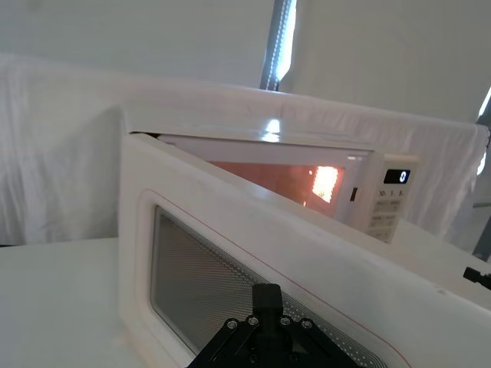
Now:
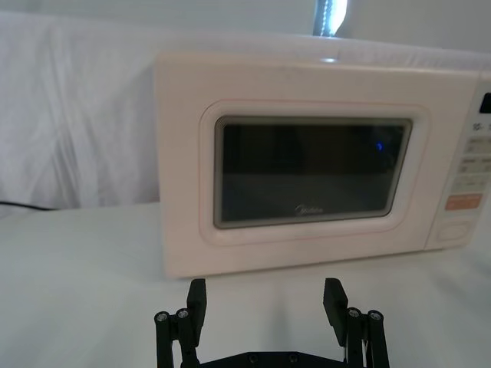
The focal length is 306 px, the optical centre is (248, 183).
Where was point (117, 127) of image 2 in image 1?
[71, 164]
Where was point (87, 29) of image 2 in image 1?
[47, 71]
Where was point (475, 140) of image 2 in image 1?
[381, 203]
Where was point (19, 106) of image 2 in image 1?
out of view
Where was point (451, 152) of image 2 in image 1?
[364, 211]
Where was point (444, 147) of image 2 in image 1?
[359, 208]
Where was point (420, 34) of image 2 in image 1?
[351, 87]
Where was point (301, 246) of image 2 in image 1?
hidden
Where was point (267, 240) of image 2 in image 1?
hidden
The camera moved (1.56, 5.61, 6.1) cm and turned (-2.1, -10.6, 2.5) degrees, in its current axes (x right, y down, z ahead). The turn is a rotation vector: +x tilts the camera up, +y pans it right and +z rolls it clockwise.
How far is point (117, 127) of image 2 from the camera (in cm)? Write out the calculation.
Same point in image 1: (71, 164)
Lens distortion: small
Corrected for the turn = (71, 164) rotated by (2.1, 10.6, -2.5) degrees = (139, 161)
Parallax in y = 161 - 127 = 34 px
Pixels from centre = 161 - 183 = -22 px
Depth = (focal length × move down - pixels from centre × move ahead) / parallax = (306 × 5.61 - (-22) × 6.1) / 34 = (1716.66 - (-134.2)) / 34 = 1850.86 / 34 = 54.4 cm
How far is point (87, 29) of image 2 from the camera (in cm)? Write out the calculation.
Same point in image 1: (47, 71)
Lens distortion: small
Corrected for the turn = (47, 71) rotated by (2.1, 10.6, -2.5) degrees = (114, 77)
Parallax in y = 77 - 29 = 48 px
Pixels from centre = 77 - 183 = -106 px
Depth = (focal length × move down - pixels from centre × move ahead) / parallax = (306 × 5.61 - (-106) × 6.1) / 48 = (1716.66 - (-646.6)) / 48 = 2363.26 / 48 = 49.2 cm
